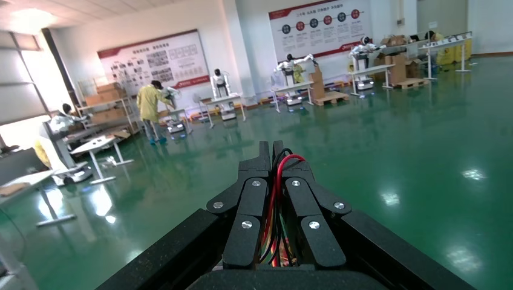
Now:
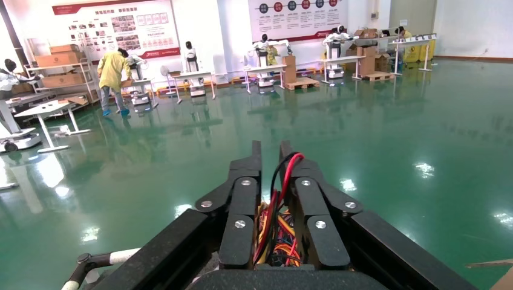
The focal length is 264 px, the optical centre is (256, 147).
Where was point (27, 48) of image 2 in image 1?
[78, 90]
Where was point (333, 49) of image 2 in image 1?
[359, 61]
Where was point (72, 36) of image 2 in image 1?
[114, 75]
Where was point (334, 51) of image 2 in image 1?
[361, 62]
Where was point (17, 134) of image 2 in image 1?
[73, 168]
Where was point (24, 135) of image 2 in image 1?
[78, 169]
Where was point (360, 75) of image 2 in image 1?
[391, 83]
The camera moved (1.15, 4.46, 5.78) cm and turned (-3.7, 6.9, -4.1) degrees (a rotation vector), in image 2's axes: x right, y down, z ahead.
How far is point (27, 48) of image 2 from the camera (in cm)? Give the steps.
In image 1: (78, 90)
Lens distortion: small
Corrected for the turn = (78, 90) rotated by (3.7, -6.9, 4.1) degrees = (29, 50)
Shift in x = 29 − 27 = 2 px, too small to triangulate
Depth by eye ≈ 879.2 cm
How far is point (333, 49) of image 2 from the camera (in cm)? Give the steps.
In image 1: (359, 61)
Lens distortion: small
Corrected for the turn = (359, 61) rotated by (3.7, -6.9, 4.1) degrees = (332, 52)
Shift in y = 52 − 49 = 3 px, too small to triangulate
Depth by eye ≈ 855.4 cm
